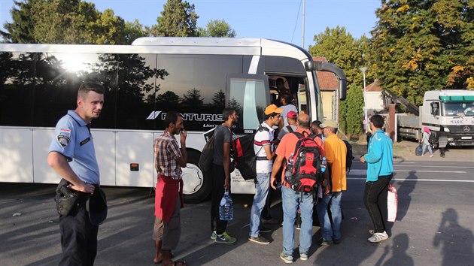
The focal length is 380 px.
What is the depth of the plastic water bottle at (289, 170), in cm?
482.0
